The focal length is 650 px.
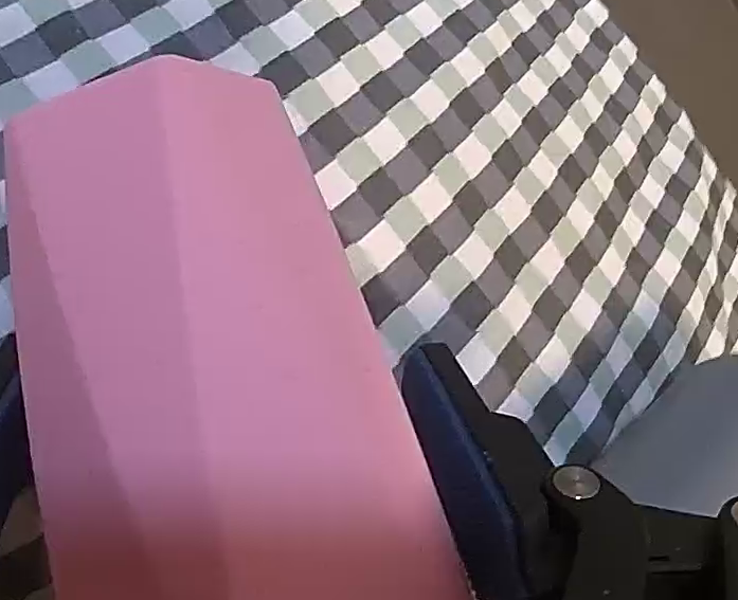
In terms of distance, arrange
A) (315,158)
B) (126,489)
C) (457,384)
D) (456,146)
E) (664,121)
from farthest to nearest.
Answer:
(664,121) → (456,146) → (315,158) → (457,384) → (126,489)

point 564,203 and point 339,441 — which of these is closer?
point 339,441

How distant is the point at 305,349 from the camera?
83 millimetres

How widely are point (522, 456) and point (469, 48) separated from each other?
134mm

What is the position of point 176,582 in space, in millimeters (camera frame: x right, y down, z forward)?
(-21, 35, 71)

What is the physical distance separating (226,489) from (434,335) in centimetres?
9.5

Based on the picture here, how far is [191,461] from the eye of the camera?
0.241ft

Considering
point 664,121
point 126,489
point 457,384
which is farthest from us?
point 664,121

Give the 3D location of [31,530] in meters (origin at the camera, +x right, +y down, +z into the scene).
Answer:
(-0.063, 0.048, 0.111)

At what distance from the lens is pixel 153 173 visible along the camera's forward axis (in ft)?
0.265

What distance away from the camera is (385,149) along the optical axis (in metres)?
0.164

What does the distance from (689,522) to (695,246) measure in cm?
16.0

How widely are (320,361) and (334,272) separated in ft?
0.054

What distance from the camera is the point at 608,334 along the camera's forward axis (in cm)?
19.0

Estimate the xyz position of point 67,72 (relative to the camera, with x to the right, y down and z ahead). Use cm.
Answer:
(-6.7, -5.0, 12.8)

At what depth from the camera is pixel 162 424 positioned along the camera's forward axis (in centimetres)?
7.5

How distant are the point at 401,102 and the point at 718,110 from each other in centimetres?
63.5

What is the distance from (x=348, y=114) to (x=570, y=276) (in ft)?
0.265

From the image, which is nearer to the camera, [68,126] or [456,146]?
[68,126]

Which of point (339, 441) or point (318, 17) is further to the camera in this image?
point (318, 17)

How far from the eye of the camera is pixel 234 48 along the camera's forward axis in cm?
14.9

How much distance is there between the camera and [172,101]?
8.4 cm

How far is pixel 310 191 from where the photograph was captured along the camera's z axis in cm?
10.1
